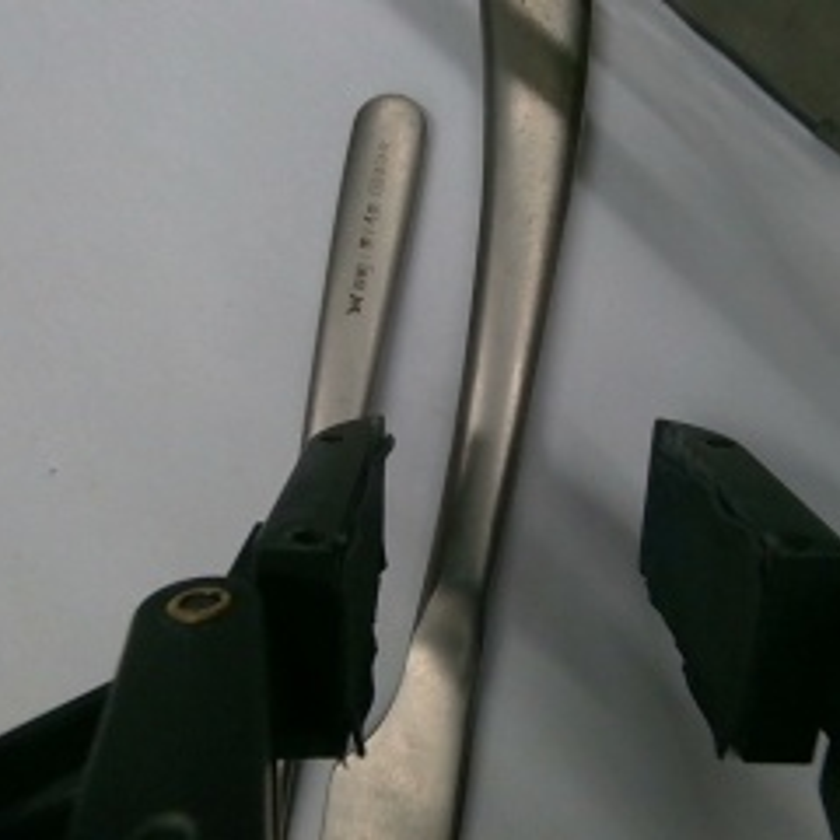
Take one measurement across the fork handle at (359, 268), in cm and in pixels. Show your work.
Physical size ≈ 1.2 cm
Endpoints: (329, 262), (398, 276)
Size in the image = sqrt((398 - 329)^2 + (276 - 262)^2) = 70 px
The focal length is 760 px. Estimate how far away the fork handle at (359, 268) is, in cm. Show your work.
Distance = focal length * physical size / size in the image = 760 * 1.2 / 70 = 13.0 cm
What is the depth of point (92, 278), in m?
0.14
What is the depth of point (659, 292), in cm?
12.2
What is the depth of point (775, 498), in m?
0.08
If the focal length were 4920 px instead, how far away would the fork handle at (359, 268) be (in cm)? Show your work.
Distance = focal length * physical size / size in the image = 4920 * 1.2 / 70 = 84.3 cm
